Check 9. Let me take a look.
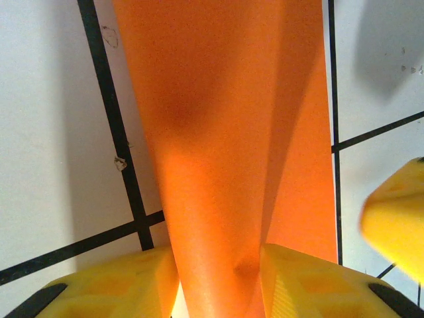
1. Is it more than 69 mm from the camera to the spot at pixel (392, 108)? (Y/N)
Y
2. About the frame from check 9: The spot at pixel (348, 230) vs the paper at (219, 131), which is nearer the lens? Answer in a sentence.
The closer one is the paper at (219, 131).
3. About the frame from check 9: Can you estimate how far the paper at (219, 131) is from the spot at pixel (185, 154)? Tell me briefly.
Somewhere around 14 mm.
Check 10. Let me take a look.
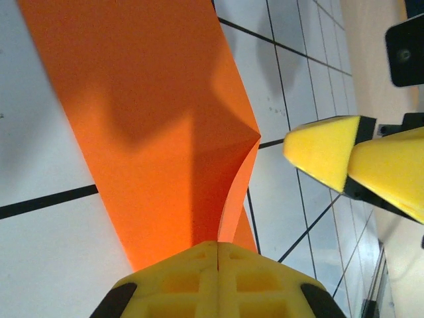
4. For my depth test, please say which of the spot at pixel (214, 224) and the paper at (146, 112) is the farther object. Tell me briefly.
The spot at pixel (214, 224), I'd say.
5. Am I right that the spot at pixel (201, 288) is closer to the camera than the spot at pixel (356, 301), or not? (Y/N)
Y
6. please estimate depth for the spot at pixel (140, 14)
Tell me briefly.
About 129 mm.
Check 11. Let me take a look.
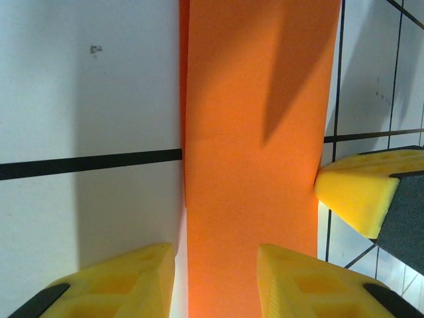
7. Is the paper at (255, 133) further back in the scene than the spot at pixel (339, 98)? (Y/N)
N
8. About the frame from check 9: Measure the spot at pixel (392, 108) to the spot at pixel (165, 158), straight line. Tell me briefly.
About 142 mm apart.
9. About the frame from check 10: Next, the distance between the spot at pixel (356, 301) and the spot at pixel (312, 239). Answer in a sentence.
They're about 203 mm apart.
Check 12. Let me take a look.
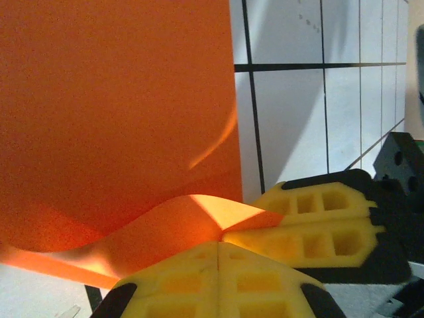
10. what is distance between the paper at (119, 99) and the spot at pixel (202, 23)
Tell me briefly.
About 52 mm.
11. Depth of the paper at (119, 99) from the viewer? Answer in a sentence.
The depth is 86 mm.
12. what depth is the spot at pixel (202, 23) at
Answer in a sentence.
Its depth is about 110 mm.
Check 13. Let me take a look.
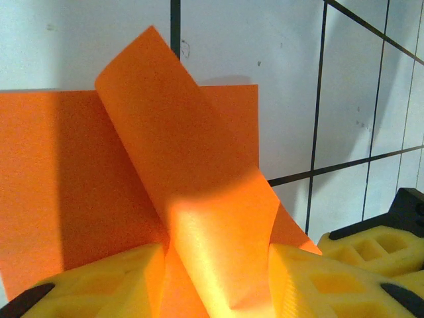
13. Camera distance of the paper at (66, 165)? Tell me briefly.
Depth: 71 mm.
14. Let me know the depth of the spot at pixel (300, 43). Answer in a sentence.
It's roughly 135 mm from the lens.
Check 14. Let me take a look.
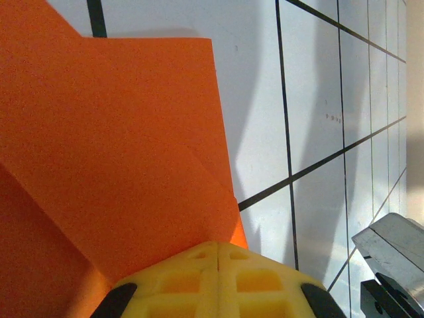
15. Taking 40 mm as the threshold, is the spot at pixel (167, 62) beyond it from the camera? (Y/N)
Y
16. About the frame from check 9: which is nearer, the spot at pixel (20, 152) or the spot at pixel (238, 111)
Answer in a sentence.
The spot at pixel (20, 152) is nearer.
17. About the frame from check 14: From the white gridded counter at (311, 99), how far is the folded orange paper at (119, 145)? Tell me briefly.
Looks like 141 mm.
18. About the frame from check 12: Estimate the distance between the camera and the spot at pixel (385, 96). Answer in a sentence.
I'd estimate 371 mm.
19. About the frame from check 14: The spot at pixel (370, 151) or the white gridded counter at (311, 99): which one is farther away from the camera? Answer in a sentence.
The spot at pixel (370, 151) is further.
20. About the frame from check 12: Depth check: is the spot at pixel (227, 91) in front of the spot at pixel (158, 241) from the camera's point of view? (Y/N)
N
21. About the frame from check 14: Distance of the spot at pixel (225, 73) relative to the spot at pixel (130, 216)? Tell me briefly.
About 68 mm, straight-line.
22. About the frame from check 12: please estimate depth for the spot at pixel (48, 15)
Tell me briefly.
70 mm or so.
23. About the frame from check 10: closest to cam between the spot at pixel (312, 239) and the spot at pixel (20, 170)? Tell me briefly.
The spot at pixel (20, 170), I think.
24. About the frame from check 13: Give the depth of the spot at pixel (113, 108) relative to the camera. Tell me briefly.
Looks like 73 mm.
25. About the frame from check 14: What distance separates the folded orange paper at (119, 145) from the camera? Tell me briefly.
Roughly 65 mm from the viewpoint.
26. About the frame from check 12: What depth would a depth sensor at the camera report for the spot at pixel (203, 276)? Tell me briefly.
Looks like 68 mm.
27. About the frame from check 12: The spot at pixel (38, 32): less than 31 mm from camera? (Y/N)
N
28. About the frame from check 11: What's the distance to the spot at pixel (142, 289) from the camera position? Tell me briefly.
Maybe 62 mm.
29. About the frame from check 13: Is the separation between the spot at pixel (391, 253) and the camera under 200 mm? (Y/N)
Y
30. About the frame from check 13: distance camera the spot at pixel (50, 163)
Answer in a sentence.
That's 69 mm.
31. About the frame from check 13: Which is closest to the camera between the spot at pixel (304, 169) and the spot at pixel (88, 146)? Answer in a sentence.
The spot at pixel (88, 146) is in front.
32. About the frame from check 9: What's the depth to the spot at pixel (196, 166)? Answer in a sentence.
It's 82 mm away.
